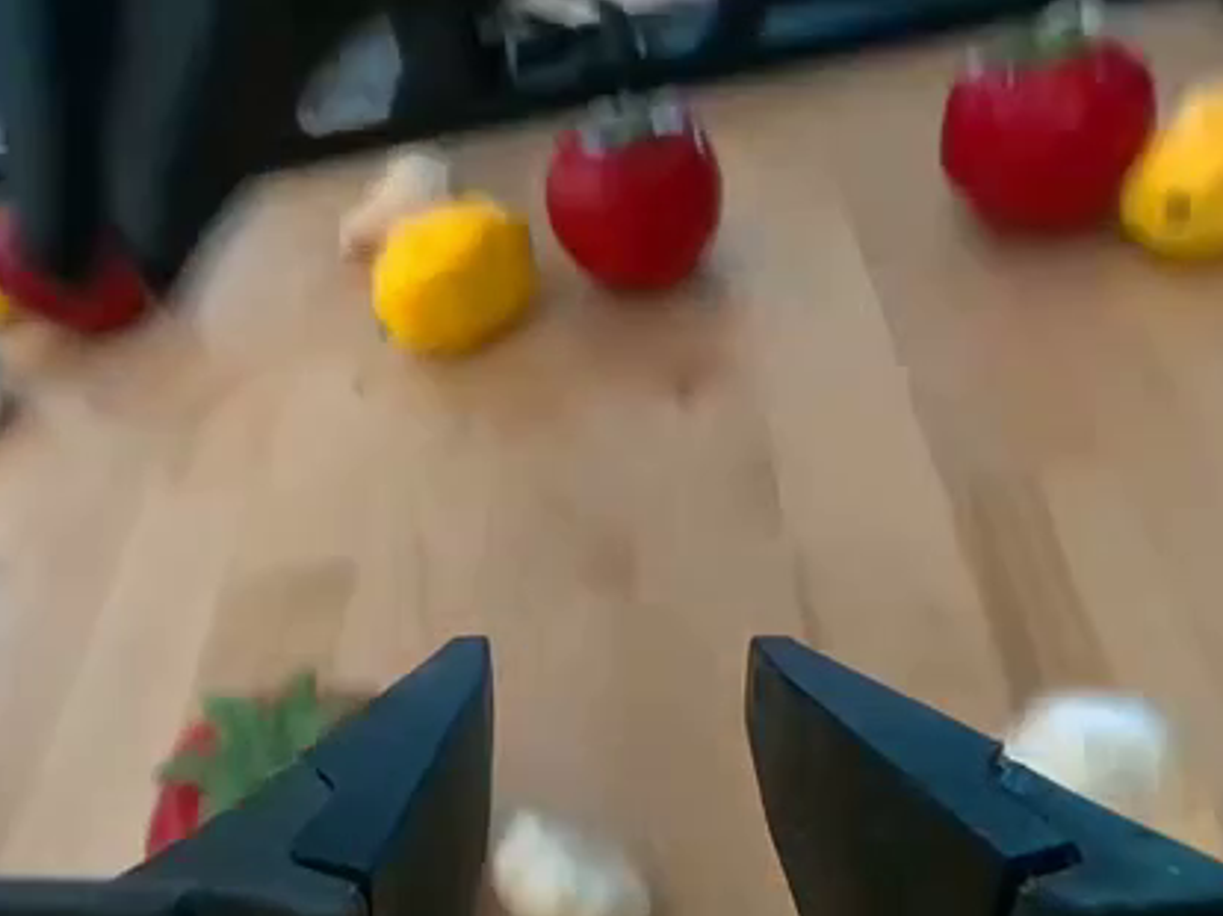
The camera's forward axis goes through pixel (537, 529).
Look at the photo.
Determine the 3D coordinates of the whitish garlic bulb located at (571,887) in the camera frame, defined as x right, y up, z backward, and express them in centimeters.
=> (0.7, -7.6, -20.3)
